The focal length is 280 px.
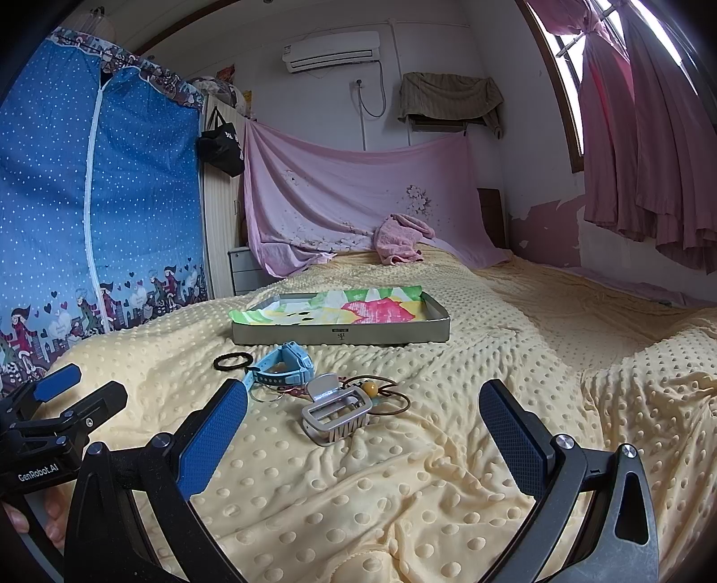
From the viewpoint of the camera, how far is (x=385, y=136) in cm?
179.4

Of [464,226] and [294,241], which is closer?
[294,241]

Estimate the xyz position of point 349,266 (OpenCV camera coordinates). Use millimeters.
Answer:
(-53, -171, 1302)

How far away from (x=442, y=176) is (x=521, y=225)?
2.178 ft

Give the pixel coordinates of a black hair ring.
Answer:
(233, 361)

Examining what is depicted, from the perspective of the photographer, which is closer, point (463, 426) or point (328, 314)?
point (463, 426)

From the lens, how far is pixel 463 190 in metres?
1.772

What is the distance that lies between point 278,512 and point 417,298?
0.526 m

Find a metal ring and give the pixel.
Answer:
[264,395]

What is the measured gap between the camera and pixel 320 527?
12.4 centimetres

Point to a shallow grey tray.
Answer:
(394,334)

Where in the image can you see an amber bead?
[370,389]

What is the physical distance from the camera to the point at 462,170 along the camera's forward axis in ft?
5.772

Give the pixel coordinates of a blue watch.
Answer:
(287, 370)

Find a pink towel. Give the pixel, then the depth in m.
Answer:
(403,242), 1.428 m

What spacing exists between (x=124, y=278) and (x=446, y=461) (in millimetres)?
1104

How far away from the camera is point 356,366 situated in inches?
13.21

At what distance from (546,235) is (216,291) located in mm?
1967

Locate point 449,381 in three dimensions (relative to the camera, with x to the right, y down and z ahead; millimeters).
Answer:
(98, 86, 283)

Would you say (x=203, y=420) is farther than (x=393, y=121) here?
No

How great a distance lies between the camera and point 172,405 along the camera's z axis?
24.7cm

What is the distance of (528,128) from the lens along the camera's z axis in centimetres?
120.0

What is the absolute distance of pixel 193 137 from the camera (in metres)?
1.100
